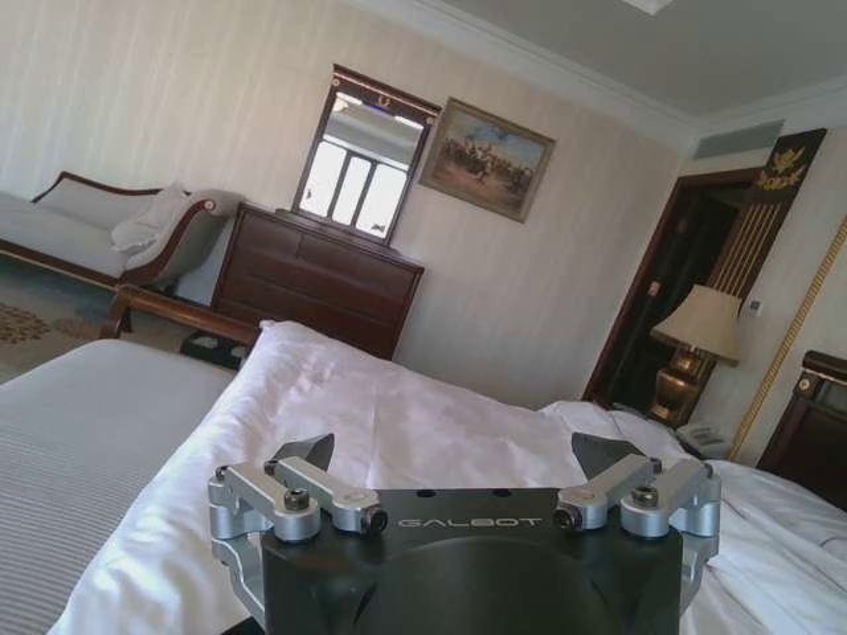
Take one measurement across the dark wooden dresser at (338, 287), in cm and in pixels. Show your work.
True size: about 113.5 cm
Edges: (226, 254), (407, 308)
Size in pixels = sqrt((407 - 226)^2 + (308 - 254)^2) = 189 px
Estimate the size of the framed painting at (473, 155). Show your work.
True size: about 79.8 cm
Edges: (434, 140), (540, 181)
Size in pixels = sqrt((540 - 434)^2 + (181 - 140)^2) = 114 px
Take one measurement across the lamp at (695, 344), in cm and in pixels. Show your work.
True size: about 58.2 cm
Edges: (656, 386), (738, 298)
Size in pixels = sqrt((738 - 656)^2 + (386 - 298)^2) = 120 px
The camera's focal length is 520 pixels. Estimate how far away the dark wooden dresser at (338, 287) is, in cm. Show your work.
Distance from the camera = focal length * true size / size in pixels = 520 * 113.5 / 189 = 312.3 cm
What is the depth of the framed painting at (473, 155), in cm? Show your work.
Distance from the camera = focal length * true size / size in pixels = 520 * 79.8 / 114 = 364.0 cm
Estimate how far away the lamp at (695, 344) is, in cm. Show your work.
Distance from the camera = focal length * true size / size in pixels = 520 * 58.2 / 120 = 252.2 cm
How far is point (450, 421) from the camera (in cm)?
139.3
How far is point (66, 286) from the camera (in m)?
3.11
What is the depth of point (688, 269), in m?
3.68
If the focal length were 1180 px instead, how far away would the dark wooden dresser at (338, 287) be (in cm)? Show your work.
Distance from the camera = focal length * true size / size in pixels = 1180 * 113.5 / 189 = 708.6 cm
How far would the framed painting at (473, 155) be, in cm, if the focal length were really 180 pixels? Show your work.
Distance from the camera = focal length * true size / size in pixels = 180 * 79.8 / 114 = 126.0 cm
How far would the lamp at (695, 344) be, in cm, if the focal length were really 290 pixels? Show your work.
Distance from the camera = focal length * true size / size in pixels = 290 * 58.2 / 120 = 140.7 cm
